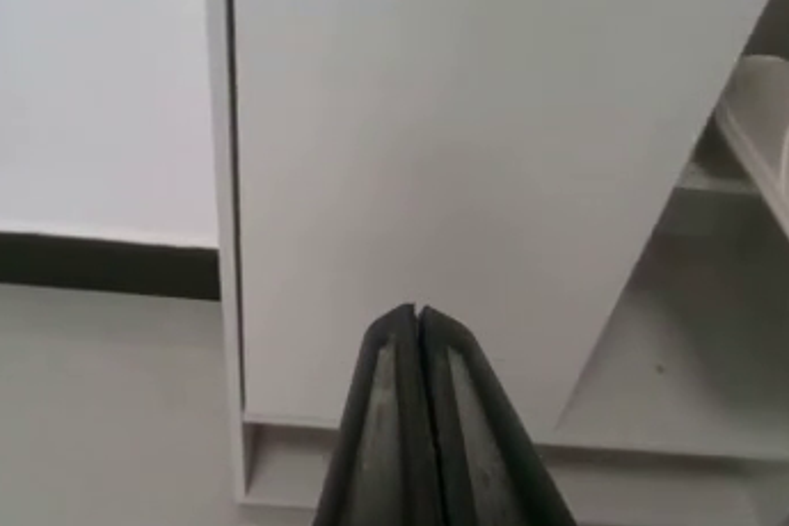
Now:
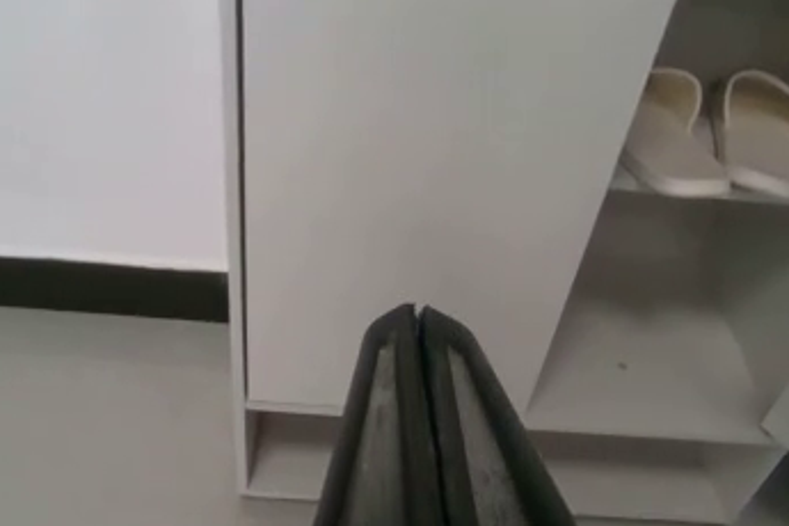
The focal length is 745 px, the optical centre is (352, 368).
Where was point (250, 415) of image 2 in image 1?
[247, 425]
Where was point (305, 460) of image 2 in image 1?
[304, 468]
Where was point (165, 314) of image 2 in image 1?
[158, 293]
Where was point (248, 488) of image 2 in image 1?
[245, 496]
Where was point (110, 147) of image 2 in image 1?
[93, 112]
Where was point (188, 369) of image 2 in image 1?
[183, 356]
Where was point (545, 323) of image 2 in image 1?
[583, 336]
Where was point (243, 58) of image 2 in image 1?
[236, 34]
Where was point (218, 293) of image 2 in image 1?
[215, 273]
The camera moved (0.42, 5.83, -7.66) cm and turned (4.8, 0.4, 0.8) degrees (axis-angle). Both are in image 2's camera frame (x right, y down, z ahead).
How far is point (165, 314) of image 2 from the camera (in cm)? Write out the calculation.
Same point in image 1: (158, 293)
Lens distortion: small
Without the rotation = (158, 293) rotated by (-4.8, -0.4, -0.8) degrees = (153, 358)
Parallax in y = 358 - 314 = 44 px
Pixels from centre = 358 - 368 = -10 px
Depth = (focal length × move down - pixels from centre × move ahead) / parallax = (745 × 5.83 - (-10) × (-7.66)) / 44 = (4343.35 - 76.6) / 44 = 4266.75 / 44 = 97.0 cm
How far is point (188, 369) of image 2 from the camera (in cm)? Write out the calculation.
Same point in image 1: (183, 356)
Lens distortion: small
Without the rotation = (183, 356) rotated by (-4.8, -0.4, -0.8) degrees = (177, 421)
Parallax in y = 421 - 369 = 52 px
Pixels from centre = 421 - 368 = 53 px
Depth = (focal length × move down - pixels from centre × move ahead) / parallax = (745 × 5.83 - 53 × (-7.66)) / 52 = (4343.35 - (-405.98)) / 52 = 4749.33 / 52 = 91.3 cm
